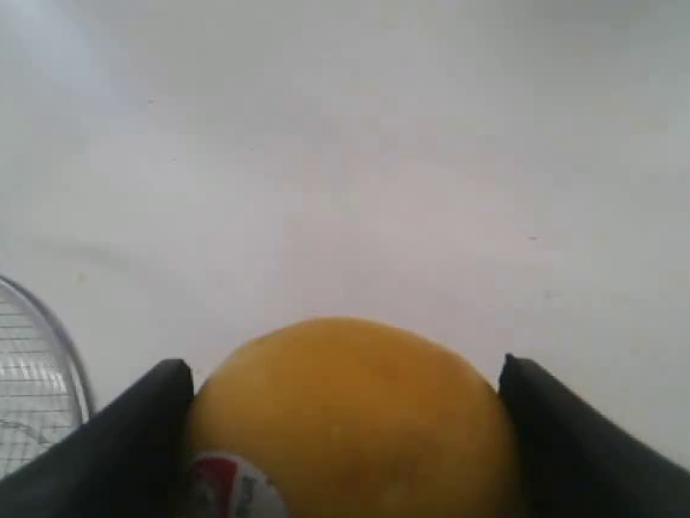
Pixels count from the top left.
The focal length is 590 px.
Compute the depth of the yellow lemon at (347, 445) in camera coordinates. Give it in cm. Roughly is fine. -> 8 cm
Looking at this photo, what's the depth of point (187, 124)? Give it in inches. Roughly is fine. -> 13 in
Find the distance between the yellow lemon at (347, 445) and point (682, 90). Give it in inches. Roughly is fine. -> 10 in
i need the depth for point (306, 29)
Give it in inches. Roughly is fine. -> 13 in
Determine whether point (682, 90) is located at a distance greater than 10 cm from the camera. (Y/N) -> Y
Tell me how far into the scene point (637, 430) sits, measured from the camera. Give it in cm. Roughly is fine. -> 21 cm
